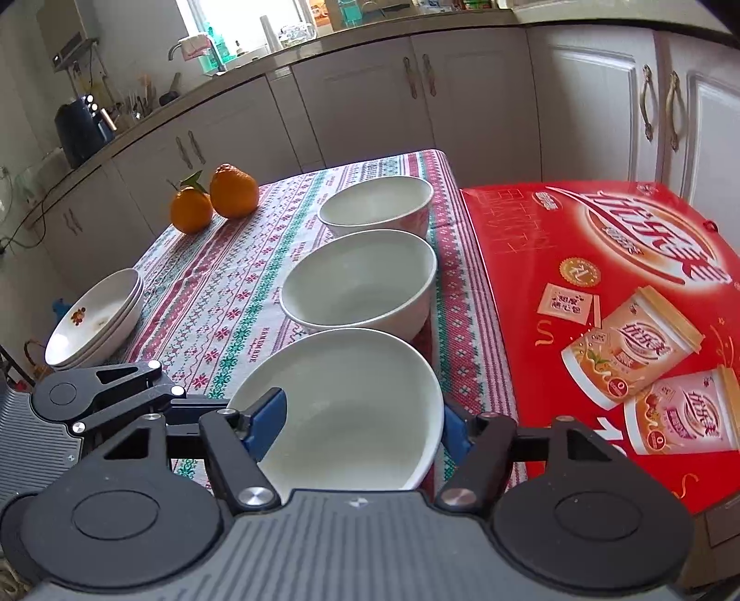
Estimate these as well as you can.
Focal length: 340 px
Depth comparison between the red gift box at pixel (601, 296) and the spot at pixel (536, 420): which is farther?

I think the red gift box at pixel (601, 296).

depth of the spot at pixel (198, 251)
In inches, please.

Estimated at 18.9 inches.

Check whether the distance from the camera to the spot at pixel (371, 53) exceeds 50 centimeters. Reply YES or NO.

YES

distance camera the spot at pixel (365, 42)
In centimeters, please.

Its depth is about 78.8 centimeters.

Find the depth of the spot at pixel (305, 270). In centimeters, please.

Looks like 26.0 centimeters.

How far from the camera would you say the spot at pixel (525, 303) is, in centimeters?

Looks like 25.4 centimeters.

